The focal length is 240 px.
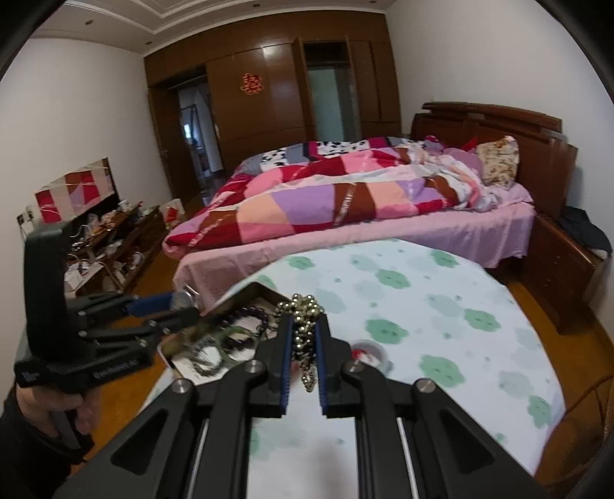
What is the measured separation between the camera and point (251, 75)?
7.750ft

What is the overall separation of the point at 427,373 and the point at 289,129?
129.42 inches

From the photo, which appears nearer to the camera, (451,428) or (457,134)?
(451,428)

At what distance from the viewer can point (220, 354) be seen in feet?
1.002

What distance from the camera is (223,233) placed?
0.914 metres

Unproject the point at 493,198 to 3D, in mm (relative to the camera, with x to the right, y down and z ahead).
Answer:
(1015, -332, 886)

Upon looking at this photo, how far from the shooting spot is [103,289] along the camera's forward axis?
1254 millimetres

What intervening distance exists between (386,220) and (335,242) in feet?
0.809

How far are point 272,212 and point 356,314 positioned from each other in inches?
25.51

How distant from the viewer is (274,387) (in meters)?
0.071

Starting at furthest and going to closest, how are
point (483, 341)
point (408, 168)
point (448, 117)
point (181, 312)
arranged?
point (448, 117)
point (408, 168)
point (483, 341)
point (181, 312)

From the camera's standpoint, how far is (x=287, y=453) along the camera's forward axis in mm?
198

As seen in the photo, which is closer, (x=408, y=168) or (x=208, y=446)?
(x=208, y=446)

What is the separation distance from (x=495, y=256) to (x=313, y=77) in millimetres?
3758

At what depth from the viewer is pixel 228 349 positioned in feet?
1.077

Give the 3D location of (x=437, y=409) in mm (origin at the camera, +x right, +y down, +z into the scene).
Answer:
(43, 46, 53)

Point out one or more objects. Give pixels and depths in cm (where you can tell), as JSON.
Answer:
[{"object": "table", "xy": [441, 299], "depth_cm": 34.2}, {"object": "gold bead necklace", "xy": [303, 326]}]

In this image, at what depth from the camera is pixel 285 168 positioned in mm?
1170
